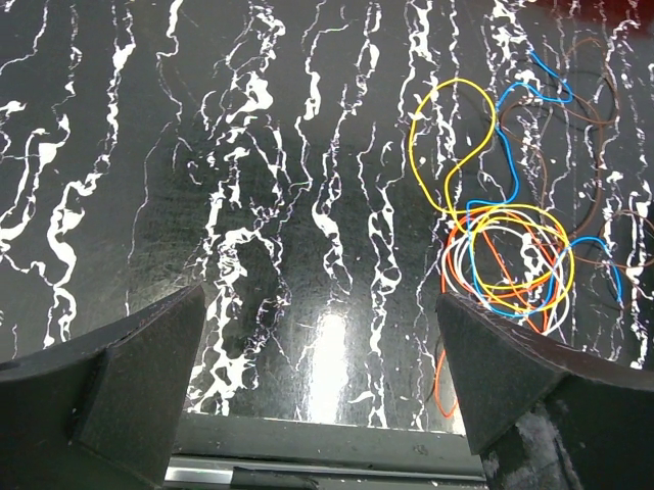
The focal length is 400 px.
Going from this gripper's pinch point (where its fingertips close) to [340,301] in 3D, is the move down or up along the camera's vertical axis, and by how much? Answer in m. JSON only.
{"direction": "down", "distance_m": 0.029}

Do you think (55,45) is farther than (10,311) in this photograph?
Yes

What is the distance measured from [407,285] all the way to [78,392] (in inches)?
12.95

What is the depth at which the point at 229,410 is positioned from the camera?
12.90 inches

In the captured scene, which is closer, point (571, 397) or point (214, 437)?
point (571, 397)

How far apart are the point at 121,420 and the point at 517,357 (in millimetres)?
89

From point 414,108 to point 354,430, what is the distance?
31.7 centimetres

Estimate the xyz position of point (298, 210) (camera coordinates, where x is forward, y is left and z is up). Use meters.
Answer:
(0.368, 0.027, 0.035)

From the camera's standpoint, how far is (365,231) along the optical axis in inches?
14.85

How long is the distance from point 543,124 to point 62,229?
48.8 cm

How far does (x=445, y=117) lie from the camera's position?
0.42 meters

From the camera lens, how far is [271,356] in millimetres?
342

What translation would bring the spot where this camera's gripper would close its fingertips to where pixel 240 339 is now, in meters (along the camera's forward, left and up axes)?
(0.190, 0.073, -0.058)

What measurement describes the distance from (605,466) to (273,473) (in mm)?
319

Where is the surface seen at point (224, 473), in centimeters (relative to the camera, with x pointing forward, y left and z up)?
(31.8, 8.4, -18.1)

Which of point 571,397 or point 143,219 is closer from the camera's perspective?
point 571,397

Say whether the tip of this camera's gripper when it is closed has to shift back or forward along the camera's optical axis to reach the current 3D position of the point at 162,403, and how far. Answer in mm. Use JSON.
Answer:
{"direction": "back", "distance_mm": 40}

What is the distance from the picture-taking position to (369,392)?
353mm

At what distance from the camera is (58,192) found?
329mm

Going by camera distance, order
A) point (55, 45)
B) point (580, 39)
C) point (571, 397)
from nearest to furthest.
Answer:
1. point (571, 397)
2. point (55, 45)
3. point (580, 39)

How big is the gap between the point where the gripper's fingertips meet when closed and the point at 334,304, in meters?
0.21

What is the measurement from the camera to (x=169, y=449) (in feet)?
0.38

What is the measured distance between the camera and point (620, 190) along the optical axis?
44.6 centimetres

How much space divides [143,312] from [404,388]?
0.976ft

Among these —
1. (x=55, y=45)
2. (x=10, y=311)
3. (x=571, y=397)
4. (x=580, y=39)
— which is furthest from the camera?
(x=580, y=39)

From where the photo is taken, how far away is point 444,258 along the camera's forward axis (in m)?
0.38

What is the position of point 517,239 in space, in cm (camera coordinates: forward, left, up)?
(40.9, -19.5, 1.0)
